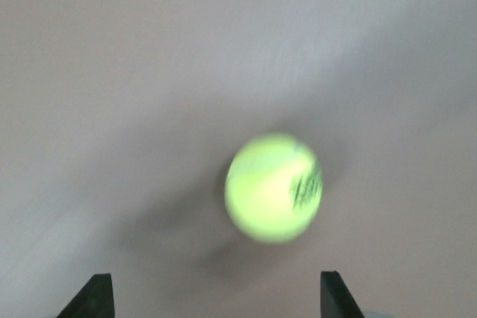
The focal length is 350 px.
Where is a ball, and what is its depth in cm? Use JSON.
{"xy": [274, 188], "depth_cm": 23.3}
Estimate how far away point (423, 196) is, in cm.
28.6
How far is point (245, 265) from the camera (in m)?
0.30
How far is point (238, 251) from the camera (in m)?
0.30
